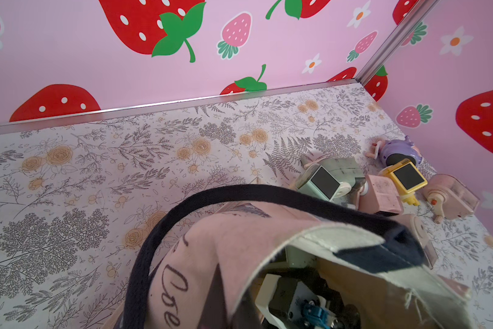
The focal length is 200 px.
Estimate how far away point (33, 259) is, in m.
0.288
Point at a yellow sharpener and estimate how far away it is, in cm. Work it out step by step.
Position in the image: (408, 179)
Opposite edges: (397, 190), (418, 171)
Size in pixels = √((418 - 397)² + (190 - 171)²) = 28 px
Actual size ≈ 5.6 cm
Depth = focal length · actual size / size in pixels = 200 · 5.6 / 28 = 40.0 cm
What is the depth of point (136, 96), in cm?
43.4
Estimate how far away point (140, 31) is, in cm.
34.3
